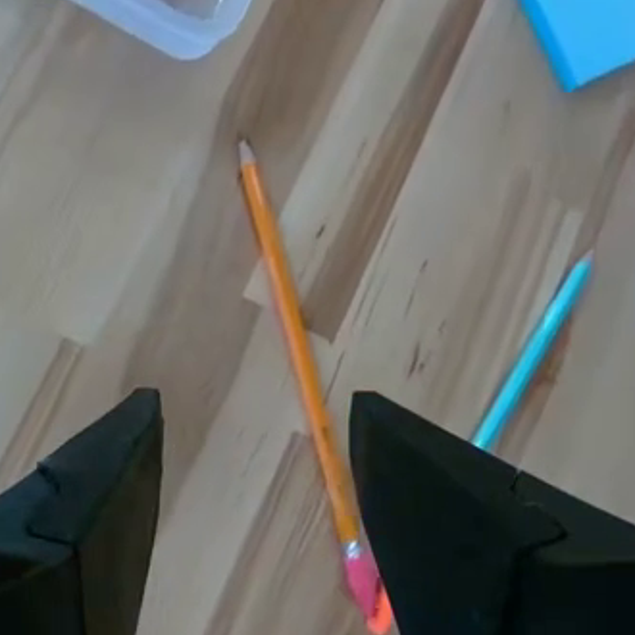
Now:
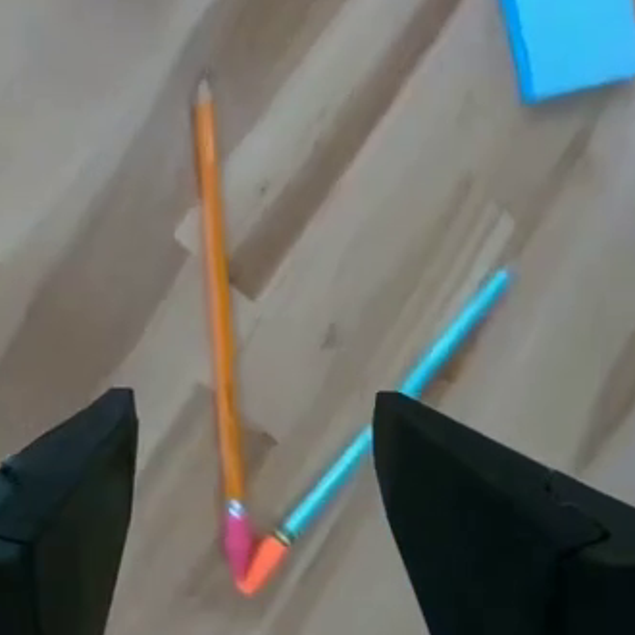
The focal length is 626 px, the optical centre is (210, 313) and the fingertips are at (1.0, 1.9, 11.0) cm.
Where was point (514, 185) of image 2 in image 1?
[574, 175]
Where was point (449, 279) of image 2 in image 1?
[526, 283]
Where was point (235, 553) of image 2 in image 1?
[360, 592]
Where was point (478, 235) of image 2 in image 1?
[546, 233]
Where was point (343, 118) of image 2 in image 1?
[385, 148]
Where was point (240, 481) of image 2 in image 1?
[352, 521]
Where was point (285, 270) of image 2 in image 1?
[357, 305]
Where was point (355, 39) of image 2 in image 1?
[381, 70]
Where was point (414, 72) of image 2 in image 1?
[447, 86]
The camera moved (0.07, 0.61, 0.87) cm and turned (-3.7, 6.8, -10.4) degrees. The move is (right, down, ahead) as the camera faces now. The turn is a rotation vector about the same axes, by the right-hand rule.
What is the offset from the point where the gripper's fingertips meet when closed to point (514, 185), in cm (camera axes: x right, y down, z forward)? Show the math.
In image 1: (574, 175)
Lens distortion: small
Without the rotation = (574, 175) rotated by (3.7, -6.8, 10.4) degrees = (506, 201)
Parallax in y = 201 - 185 = 16 px
Pixels from centre = 201 - 313 = -112 px
Depth = (focal length · move down - pixels from centre · move ahead) / parallax = (626 · 0.61 - (-112) · 0.87) / 16 = (381.86 - (-97.44)) / 16 = 479.3 / 16 = 30.0 cm
Right of the camera ≈ 14.7 cm
Down from the camera ≈ -6.1 cm
Offset = (right, down, depth) - fingertips = (14.7, -6.1, 30.0) - (1.0, 1.9, 11.0) = (13.7, -8.0, 19.0) cm
Would closing now pinch that exact spot? no
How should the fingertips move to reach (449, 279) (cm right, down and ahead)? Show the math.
In image 1: (526, 283)
Lens distortion: small
Without the rotation = (526, 283) rotated by (3.7, -6.8, 10.4) degrees = (442, 293)
Parallax in y = 293 - 279 = 14 px
Pixels from centre = 293 - 313 = -20 px
Depth = (focal length · move down - pixels from centre · move ahead) / parallax = (626 · 0.61 - (-20) · 0.87) / 14 = (381.86 - (-17.4)) / 14 = 399.26 / 14 = 28.5 cm
Right of the camera = (x - centre x) · depth / focal length = (449 - 210) · 28.5 / 626 = 10.9 cm
Down from the camera = (y - centre y) · depth / focal length = (279 - 313) · 28.5 / 626 = -1.5 cm
Offset = (right, down, depth) - fingertips = (10.9, -1.5, 28.5) - (1.0, 1.9, 11.0) = (9.9, -3.4, 17.5) cm
Would closing now pinch that exact spot? no
